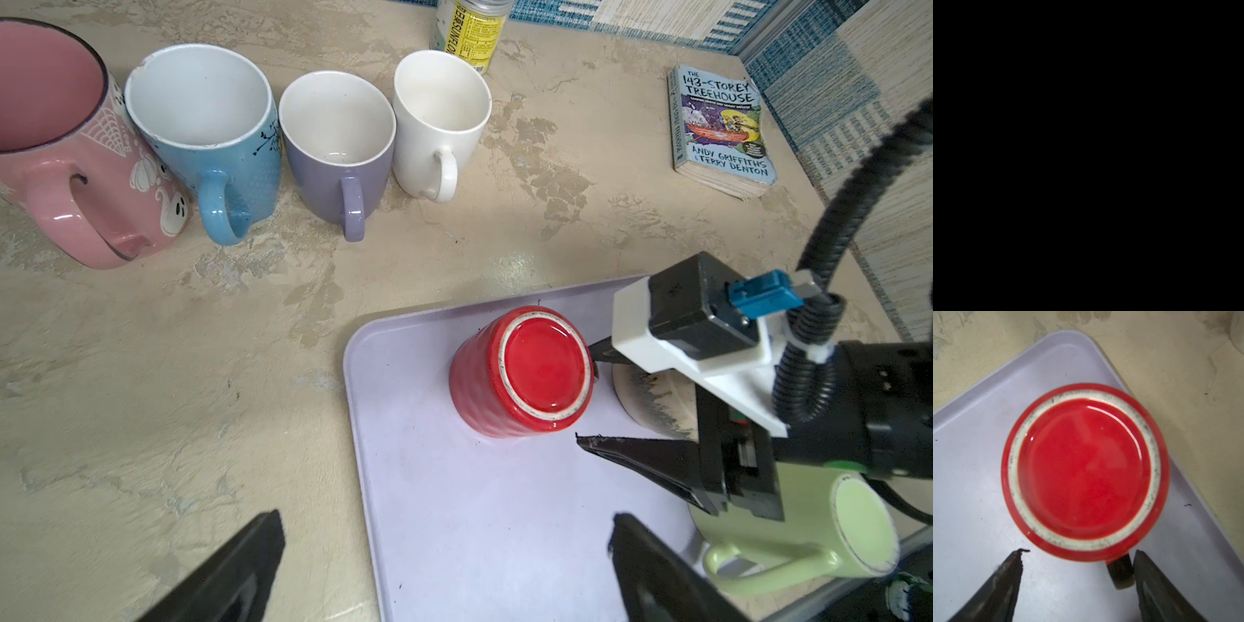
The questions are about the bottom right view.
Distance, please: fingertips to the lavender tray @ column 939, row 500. About 157 mm.
